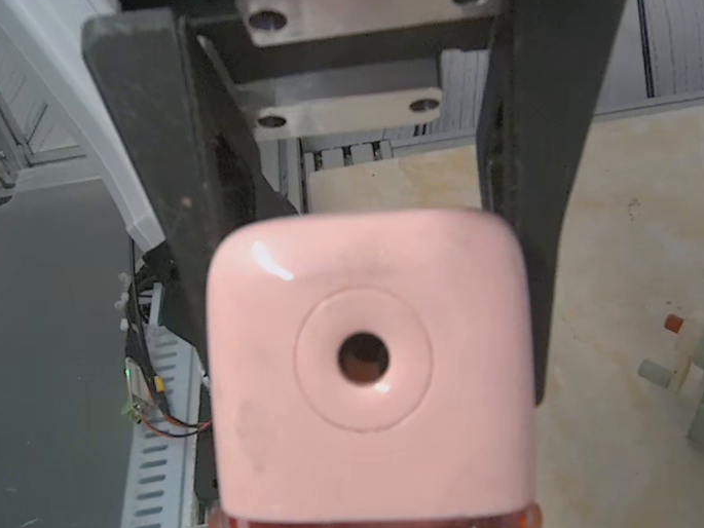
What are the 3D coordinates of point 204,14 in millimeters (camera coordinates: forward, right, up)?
(147, -31, 48)

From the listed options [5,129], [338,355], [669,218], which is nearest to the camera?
[338,355]

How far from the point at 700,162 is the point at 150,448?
0.483m

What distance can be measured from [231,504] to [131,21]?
0.276 feet

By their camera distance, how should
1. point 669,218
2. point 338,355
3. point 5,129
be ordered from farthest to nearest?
point 5,129 > point 669,218 > point 338,355

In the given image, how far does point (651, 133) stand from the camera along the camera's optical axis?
0.618 meters

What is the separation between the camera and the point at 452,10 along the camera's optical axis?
139 millimetres

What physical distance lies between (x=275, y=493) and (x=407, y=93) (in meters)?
0.097

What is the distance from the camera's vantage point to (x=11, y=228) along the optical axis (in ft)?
2.052

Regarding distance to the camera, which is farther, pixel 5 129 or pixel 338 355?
pixel 5 129

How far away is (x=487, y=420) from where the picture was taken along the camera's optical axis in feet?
0.364

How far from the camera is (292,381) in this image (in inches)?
4.50

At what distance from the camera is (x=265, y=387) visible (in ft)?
0.376

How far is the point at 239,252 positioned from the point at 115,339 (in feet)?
1.454

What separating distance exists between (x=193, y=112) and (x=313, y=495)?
0.231ft

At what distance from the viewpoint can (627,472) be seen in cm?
41.2

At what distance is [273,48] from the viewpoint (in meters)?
0.160

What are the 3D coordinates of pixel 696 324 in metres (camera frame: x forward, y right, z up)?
(0.477, 0.235, -0.040)

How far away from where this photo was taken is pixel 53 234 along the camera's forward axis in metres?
0.613

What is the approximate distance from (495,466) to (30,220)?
61.5 centimetres

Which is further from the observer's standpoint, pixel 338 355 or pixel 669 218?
pixel 669 218

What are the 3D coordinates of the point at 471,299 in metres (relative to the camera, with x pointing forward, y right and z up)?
(0.112, 0.019, -0.006)
